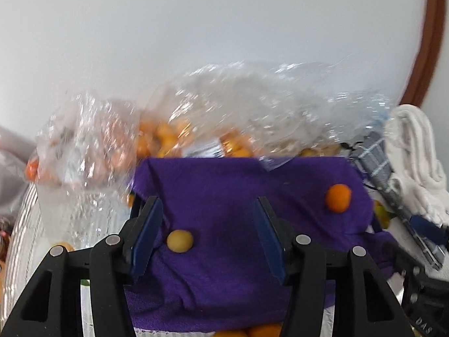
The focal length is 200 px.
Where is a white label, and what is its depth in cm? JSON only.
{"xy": [210, 148], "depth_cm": 29.1}
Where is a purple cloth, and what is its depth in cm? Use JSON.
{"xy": [221, 285], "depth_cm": 17.8}
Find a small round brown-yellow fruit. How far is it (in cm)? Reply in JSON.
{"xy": [179, 242], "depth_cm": 19.6}
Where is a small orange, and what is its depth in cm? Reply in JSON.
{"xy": [339, 193], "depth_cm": 23.2}
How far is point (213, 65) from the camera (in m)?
0.297
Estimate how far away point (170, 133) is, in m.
0.290
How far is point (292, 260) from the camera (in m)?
0.067
